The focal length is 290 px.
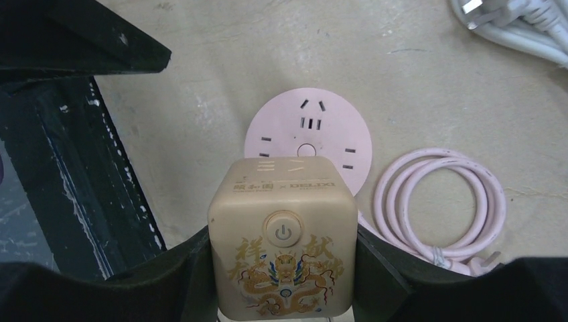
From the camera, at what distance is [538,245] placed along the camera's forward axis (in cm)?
24.1

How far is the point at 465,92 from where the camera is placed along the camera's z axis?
0.776ft

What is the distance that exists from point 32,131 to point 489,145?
0.419 meters

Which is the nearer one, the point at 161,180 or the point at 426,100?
the point at 426,100

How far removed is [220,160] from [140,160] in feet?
0.262

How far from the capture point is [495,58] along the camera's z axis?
0.231 meters

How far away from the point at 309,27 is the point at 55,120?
256 mm

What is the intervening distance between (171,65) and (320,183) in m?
0.218

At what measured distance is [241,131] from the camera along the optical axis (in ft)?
0.862

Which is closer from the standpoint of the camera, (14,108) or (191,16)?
(191,16)

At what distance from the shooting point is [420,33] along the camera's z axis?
0.774 feet

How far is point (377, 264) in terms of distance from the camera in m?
0.088

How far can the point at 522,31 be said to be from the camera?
21.1cm

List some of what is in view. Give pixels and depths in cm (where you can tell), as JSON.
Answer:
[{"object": "pink coiled cord", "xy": [439, 202]}, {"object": "beige cube plug", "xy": [281, 251], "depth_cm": 10.4}]

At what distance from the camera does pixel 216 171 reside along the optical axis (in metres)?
0.269

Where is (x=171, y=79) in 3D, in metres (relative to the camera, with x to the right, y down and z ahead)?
(-0.109, -0.078, 0.266)

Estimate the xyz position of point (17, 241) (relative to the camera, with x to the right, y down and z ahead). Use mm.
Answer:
(-277, 78, 293)

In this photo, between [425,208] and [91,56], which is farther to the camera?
[425,208]
